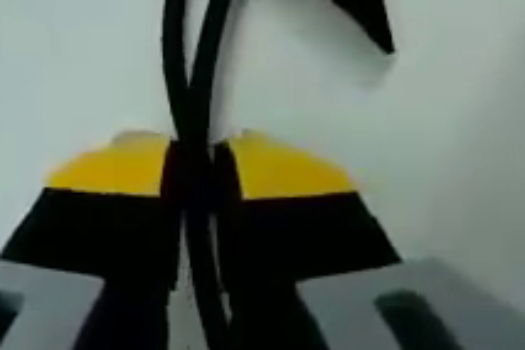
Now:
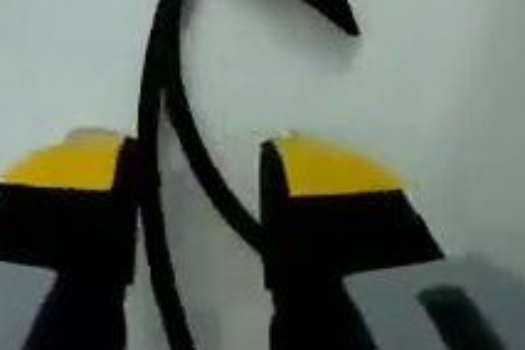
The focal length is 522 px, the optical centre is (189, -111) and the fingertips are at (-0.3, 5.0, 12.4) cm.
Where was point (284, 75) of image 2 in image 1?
[314, 79]
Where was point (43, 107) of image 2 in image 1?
[71, 96]
